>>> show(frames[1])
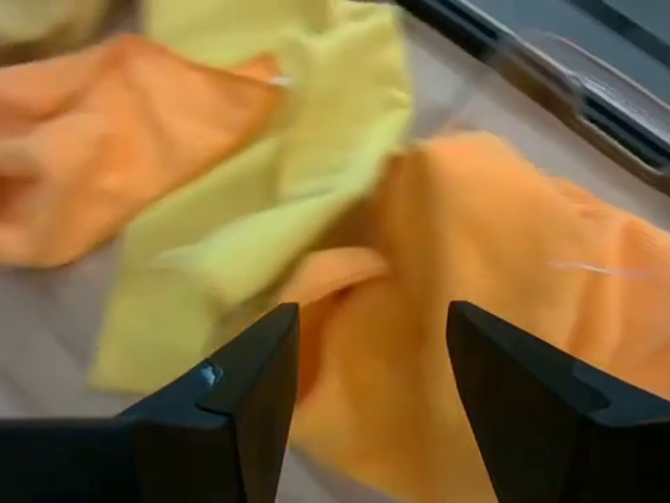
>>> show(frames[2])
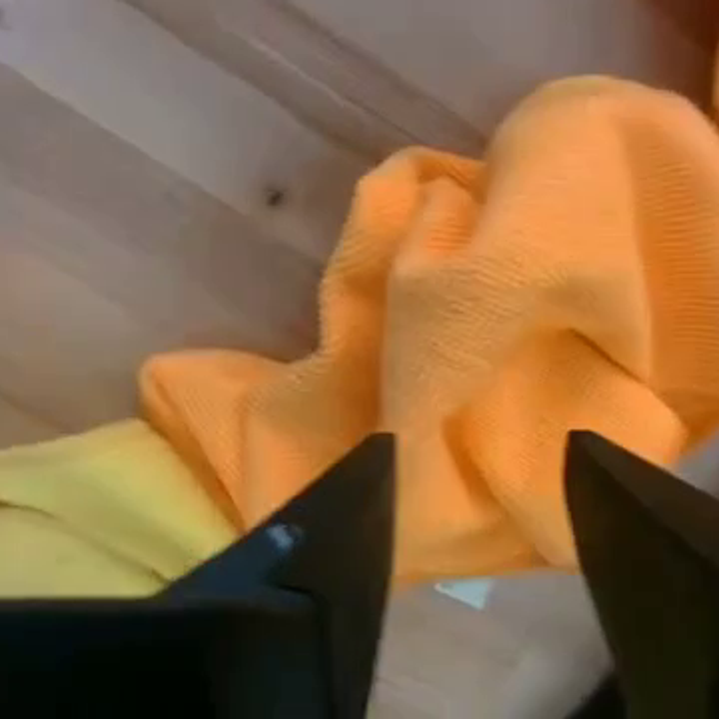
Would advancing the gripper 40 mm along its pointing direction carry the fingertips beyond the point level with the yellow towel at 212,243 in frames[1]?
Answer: No
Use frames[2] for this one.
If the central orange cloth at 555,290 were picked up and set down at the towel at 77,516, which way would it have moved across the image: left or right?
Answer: Left
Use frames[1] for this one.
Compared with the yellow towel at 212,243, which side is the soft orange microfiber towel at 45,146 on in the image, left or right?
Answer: Left
